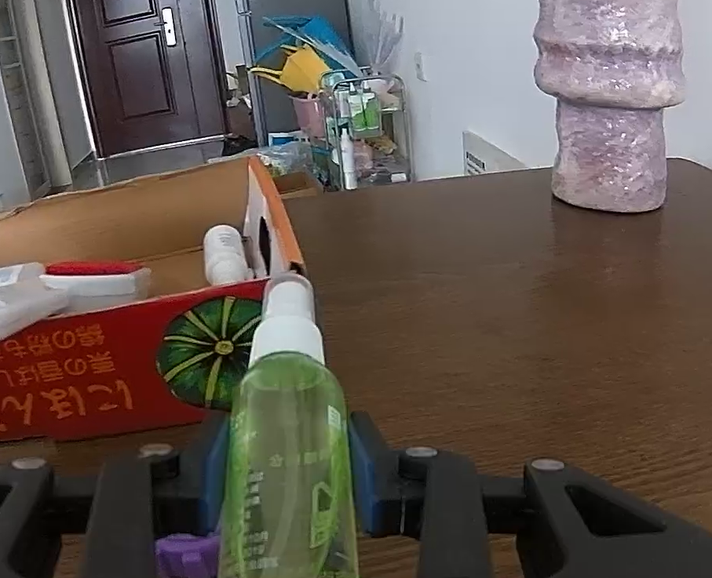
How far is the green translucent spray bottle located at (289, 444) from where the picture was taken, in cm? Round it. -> I'd estimate 12 cm.
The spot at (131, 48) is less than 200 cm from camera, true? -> No.
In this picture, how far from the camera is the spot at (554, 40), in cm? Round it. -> Close to 43 cm.
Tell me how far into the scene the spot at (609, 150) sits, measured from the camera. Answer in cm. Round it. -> 45 cm.
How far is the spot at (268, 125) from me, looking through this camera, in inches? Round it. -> Depth: 117 in.
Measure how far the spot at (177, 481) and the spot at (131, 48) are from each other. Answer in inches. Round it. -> Approximately 190 in.
